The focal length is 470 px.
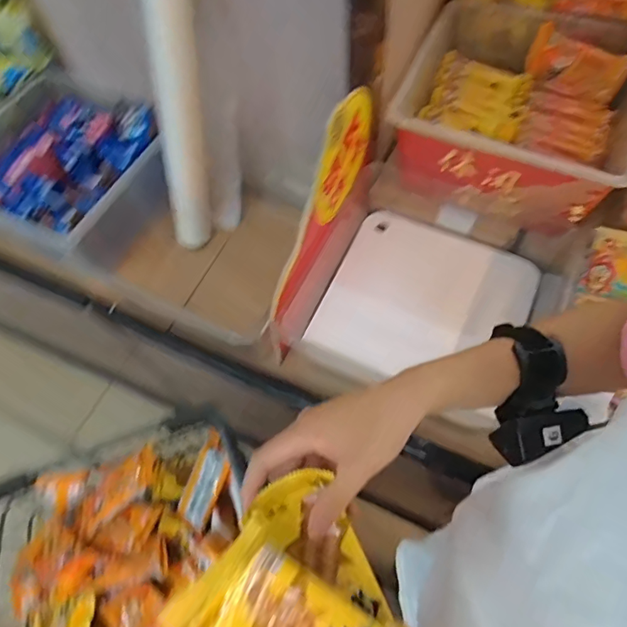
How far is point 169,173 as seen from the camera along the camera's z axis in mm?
705

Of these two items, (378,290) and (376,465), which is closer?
(376,465)

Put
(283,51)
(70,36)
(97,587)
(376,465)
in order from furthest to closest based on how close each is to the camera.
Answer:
(70,36)
(97,587)
(283,51)
(376,465)

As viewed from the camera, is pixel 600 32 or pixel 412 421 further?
pixel 600 32

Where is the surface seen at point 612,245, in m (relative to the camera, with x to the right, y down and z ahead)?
(0.374, -0.085, 0.590)

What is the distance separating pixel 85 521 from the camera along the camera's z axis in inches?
27.30

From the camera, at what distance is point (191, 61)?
23.86 inches

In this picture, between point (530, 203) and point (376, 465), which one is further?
point (530, 203)

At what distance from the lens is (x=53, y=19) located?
68.7cm

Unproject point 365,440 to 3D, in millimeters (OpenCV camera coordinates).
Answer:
(35, 84, 313)

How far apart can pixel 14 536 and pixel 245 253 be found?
1.890 feet

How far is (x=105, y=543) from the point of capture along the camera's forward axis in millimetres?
677

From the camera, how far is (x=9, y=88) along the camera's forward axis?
807 millimetres

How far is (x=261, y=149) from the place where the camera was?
2.360ft

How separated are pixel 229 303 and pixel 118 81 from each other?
40.0cm

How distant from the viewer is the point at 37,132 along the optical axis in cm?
79.1

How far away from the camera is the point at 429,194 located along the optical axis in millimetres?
689

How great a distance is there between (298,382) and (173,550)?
0.306m

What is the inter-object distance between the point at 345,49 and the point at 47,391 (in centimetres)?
140.2

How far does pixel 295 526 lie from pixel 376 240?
18.79 inches

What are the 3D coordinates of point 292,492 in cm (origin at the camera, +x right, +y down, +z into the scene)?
(-1.4, 11.8, 31.1)

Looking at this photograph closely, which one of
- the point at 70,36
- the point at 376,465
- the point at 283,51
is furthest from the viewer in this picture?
the point at 70,36

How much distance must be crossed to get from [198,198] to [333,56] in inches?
11.75
